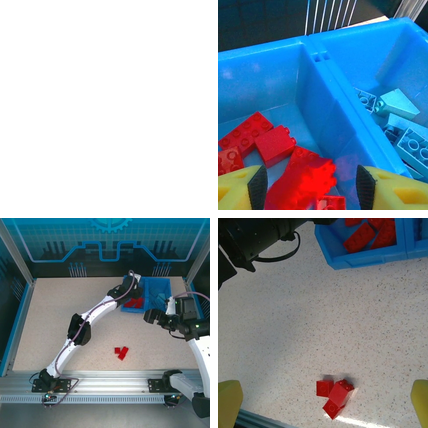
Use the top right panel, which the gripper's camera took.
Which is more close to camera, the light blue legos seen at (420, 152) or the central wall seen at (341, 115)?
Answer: The central wall, by the look of it.
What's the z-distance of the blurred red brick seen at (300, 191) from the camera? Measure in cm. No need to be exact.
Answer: 19 centimetres, roughly.
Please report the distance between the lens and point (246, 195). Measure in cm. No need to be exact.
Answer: It's 6 centimetres away.
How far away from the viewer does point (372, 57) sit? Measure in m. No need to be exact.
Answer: Maybe 0.28 metres.
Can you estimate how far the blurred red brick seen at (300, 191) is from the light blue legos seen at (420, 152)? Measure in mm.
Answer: I'd say 146 millimetres.
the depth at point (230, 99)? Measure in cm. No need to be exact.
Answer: Roughly 22 centimetres from the viewpoint.
